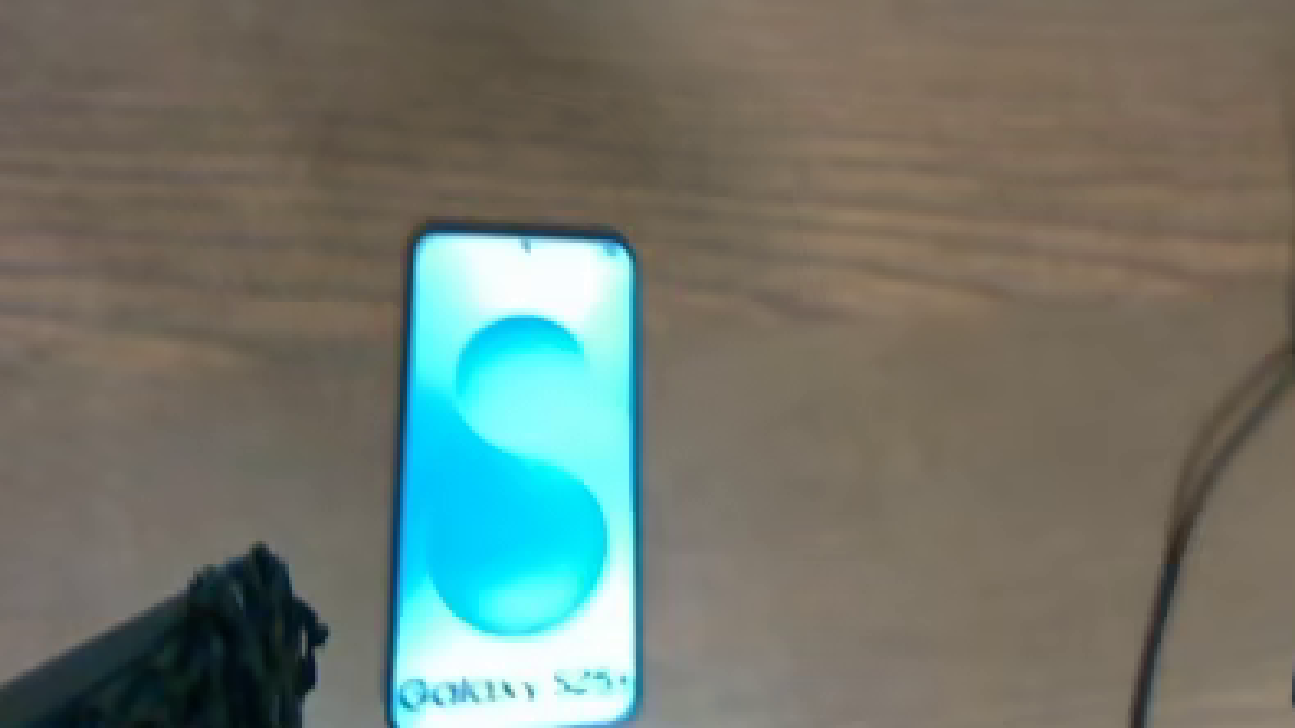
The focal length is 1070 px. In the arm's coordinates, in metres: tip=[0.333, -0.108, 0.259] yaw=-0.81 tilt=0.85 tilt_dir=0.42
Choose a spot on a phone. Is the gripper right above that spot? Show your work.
Phone: at (522, 480)
Where the gripper would land: (497, 629)
Error right in the image ~ 0.005 m
Error up in the image ~ 0.045 m
Image right, in the arm's axes = (cos(yaw), sin(yaw)) = (cos(-0.81), sin(-0.81)) = (0.689, -0.724)
Image up, in the arm's axes = (-sin(yaw), cos(yaw)) = (0.724, 0.689)
Move = error right * image right + error up * image up = 0.005 * (0.689, -0.724) + 0.045 * (0.724, 0.689) = (0.036, 0.027) m
Target = tip + move = (0.333, -0.108) + (0.036, 0.027) = (0.369, -0.081) m
Length of the move = sqrt(0.036**2 + 0.027**2) = 0.045 m
Lined up (within 0.02 m)? 0.045 >= 0.02, so no
